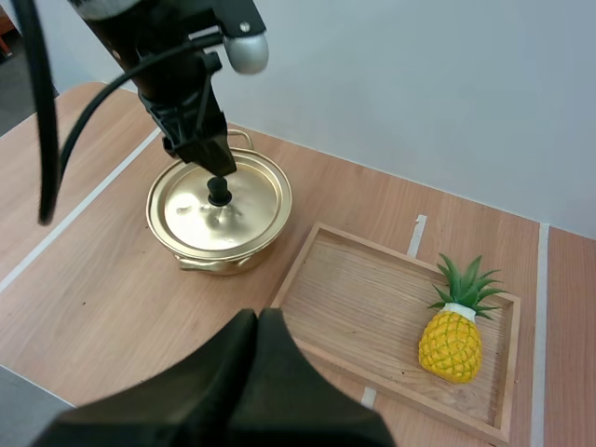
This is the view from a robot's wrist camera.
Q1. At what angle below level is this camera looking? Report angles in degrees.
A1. 54

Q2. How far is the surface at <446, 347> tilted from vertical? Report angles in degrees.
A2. 64

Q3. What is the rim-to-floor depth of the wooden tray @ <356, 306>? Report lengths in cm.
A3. 1.6

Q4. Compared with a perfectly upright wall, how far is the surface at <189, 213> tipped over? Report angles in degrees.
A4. 77

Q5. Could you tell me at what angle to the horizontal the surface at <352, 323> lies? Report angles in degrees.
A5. 1

